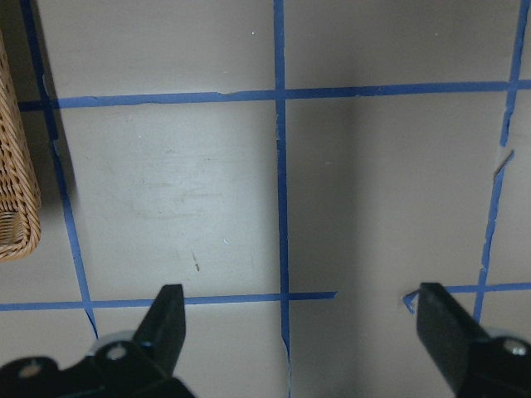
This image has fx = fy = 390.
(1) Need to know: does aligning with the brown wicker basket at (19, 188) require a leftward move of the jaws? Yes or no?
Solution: Yes.
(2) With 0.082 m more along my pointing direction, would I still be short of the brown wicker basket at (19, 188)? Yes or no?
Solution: Yes.
